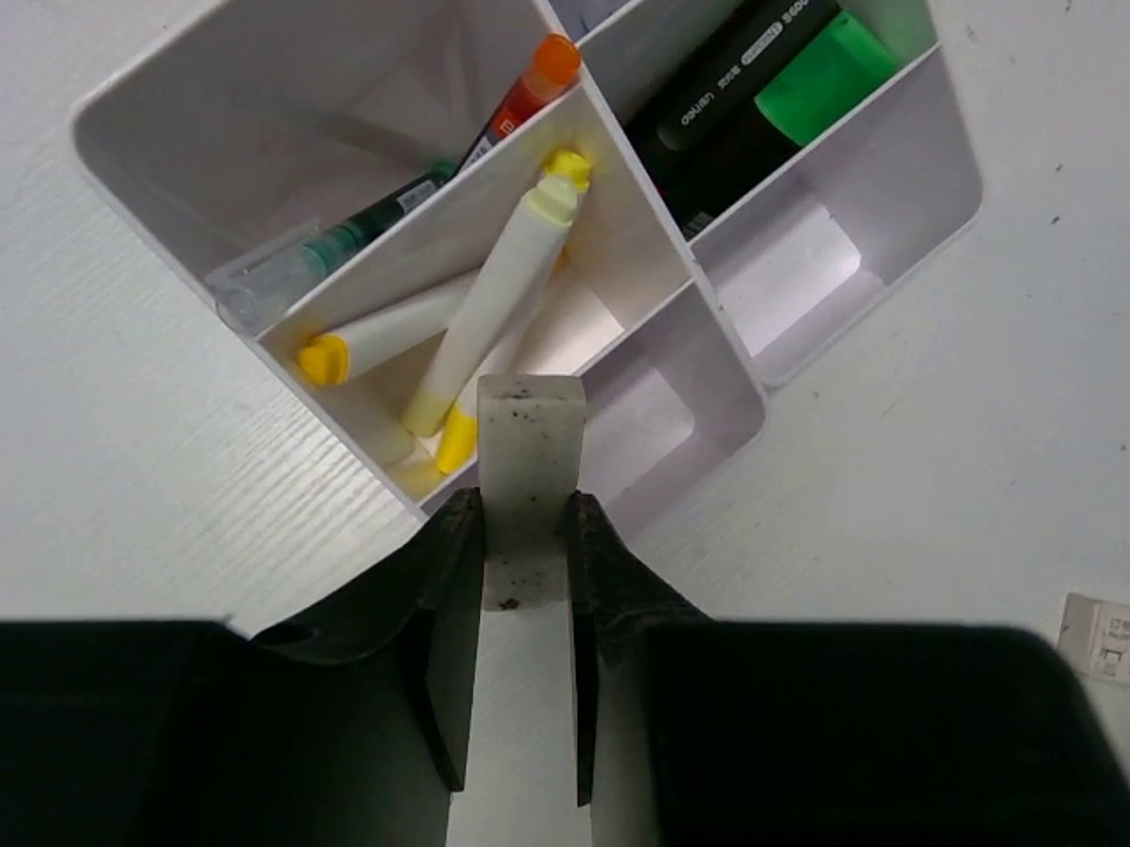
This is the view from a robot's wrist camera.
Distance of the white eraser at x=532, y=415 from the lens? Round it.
That's 13 centimeters.
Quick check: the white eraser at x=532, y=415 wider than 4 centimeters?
no
